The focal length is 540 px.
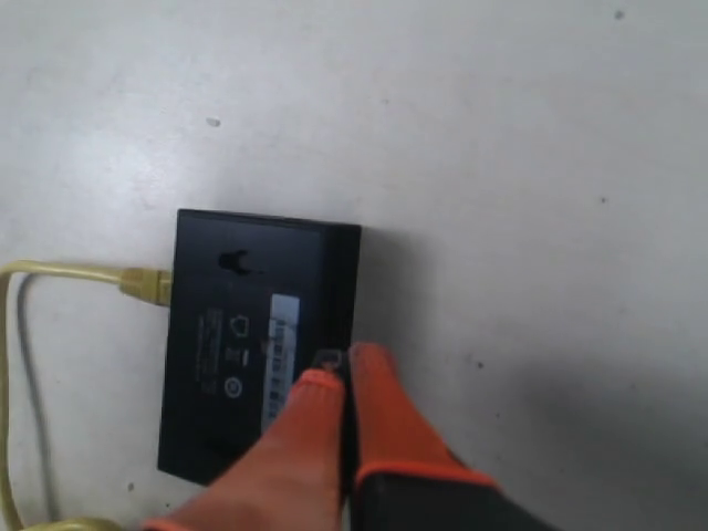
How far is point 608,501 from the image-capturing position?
13.6cm

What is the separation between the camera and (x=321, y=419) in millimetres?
85

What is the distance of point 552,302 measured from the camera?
0.14 meters

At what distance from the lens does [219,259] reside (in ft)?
0.52

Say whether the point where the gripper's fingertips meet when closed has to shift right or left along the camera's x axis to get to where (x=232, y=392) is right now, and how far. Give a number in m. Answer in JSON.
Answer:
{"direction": "left", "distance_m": 0.034}

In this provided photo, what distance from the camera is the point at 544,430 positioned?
0.14 metres

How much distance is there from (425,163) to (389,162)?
0.01 meters

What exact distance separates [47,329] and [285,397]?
13.3 centimetres

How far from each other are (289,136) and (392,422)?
0.11 m

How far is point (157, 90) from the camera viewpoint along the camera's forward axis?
0.20m

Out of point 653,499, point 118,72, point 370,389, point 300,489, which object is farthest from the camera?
point 118,72

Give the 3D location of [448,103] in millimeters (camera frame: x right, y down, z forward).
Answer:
(27, -39, 152)

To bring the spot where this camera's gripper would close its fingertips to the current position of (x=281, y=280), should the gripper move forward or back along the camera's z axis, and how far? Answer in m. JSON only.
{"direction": "forward", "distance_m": 0.029}

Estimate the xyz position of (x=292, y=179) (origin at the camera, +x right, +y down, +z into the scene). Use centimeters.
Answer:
(-1.9, -2.0, 17.4)

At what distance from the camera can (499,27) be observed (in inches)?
5.73

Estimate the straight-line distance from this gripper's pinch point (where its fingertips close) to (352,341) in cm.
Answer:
4.6

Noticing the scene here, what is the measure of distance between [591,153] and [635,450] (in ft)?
0.24

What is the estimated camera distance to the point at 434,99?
0.504ft

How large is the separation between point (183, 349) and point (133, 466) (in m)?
0.07

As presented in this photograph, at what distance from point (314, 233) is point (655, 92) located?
0.294 feet

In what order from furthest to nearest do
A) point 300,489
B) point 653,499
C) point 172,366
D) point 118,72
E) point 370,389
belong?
point 118,72 → point 172,366 → point 653,499 → point 370,389 → point 300,489

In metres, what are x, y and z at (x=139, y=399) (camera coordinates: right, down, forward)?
(-0.079, 0.059, 0.205)

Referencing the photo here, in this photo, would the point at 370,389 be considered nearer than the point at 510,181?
Yes

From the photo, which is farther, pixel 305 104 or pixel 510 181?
pixel 305 104

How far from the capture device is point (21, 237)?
233 millimetres

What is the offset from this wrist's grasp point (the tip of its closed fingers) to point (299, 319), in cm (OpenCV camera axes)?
(-1.4, -1.1, 2.7)

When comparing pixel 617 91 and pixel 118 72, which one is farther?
pixel 118 72
